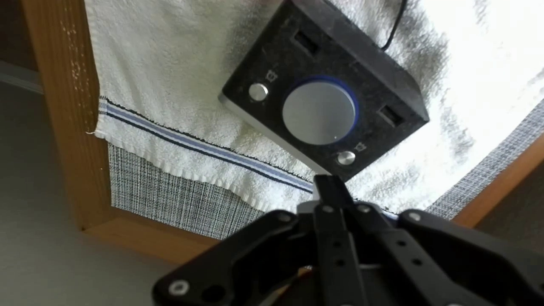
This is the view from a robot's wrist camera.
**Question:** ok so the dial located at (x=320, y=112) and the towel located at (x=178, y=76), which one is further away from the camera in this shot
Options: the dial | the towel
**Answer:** the towel

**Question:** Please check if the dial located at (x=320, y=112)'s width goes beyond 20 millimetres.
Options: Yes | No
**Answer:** Yes

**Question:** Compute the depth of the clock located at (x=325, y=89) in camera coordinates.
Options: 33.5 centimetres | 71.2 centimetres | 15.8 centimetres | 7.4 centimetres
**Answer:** 15.8 centimetres

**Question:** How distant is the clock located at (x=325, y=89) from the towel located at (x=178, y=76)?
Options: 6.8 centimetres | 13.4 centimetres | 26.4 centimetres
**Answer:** 13.4 centimetres

